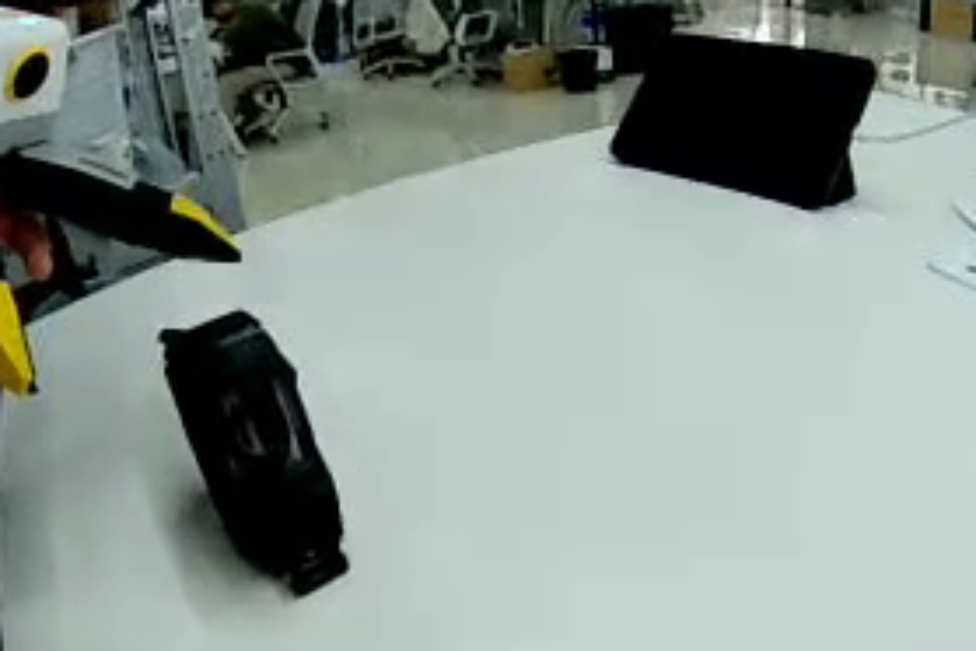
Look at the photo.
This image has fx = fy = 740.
The distance between the lens and the tape measure is 260 millimetres.
At full length, the tape measure measures close to 111 millimetres.
